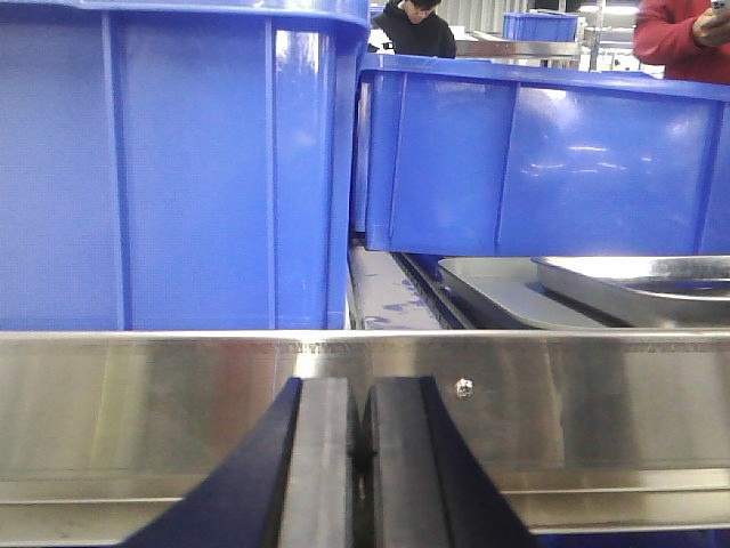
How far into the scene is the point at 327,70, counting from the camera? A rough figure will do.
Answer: About 26 centimetres
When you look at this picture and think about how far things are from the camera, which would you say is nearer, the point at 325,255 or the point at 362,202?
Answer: The point at 325,255
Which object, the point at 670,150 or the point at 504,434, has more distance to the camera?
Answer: The point at 670,150
